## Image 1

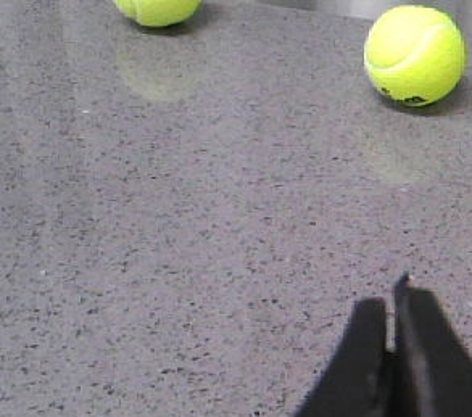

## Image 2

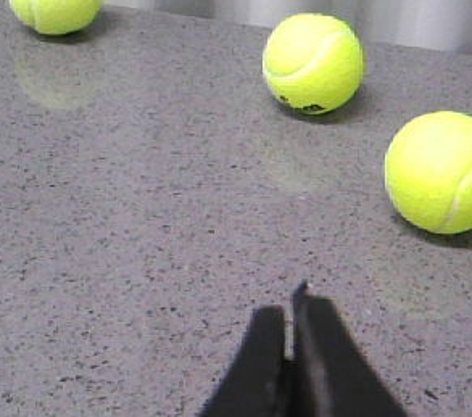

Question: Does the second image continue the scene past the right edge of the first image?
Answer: yes

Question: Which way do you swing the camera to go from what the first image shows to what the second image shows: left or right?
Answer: right

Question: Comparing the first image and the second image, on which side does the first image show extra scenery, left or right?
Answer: left

